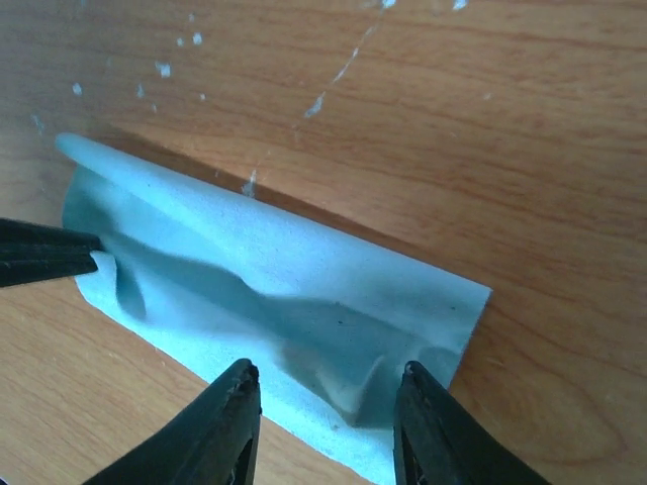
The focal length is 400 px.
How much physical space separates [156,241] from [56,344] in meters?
0.08

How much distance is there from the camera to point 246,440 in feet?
0.29

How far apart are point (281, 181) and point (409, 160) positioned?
3.6 cm

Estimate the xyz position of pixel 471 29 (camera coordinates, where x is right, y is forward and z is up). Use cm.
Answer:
(3.3, 8.6, 4.6)

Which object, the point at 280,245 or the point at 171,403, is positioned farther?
the point at 171,403

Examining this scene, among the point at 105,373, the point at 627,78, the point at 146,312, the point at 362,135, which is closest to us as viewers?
the point at 627,78

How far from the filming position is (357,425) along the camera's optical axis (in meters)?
0.10

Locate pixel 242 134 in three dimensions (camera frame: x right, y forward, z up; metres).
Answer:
(-0.023, 0.113, 0.030)

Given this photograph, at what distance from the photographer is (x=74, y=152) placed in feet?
0.44

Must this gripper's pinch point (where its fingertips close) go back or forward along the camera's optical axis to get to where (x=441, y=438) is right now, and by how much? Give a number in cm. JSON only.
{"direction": "back", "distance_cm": 3.1}

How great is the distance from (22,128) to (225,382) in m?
0.14

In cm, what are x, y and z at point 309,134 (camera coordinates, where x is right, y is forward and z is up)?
(-0.4, 10.4, 2.8)

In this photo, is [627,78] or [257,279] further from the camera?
[257,279]

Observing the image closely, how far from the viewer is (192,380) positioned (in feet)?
0.43

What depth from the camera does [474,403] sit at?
0.09 m

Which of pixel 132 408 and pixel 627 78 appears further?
pixel 132 408

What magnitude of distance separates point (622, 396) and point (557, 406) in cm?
1.2

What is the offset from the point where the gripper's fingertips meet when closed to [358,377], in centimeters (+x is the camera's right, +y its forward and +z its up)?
(0.7, 0.5, -0.2)

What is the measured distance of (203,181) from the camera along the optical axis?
12.0cm

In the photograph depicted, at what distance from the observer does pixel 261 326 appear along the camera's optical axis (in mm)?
112

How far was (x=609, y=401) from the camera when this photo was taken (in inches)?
3.26

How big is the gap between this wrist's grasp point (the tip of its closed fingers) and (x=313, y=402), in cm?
1.5

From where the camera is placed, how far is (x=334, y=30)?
0.323ft

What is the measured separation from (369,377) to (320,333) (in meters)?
0.02

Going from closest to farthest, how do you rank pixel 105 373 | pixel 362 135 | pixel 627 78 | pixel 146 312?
1. pixel 627 78
2. pixel 362 135
3. pixel 146 312
4. pixel 105 373

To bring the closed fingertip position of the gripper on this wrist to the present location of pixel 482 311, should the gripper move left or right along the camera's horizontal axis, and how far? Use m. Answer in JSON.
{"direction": "right", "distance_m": 0.035}

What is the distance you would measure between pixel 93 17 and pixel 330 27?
8.8cm
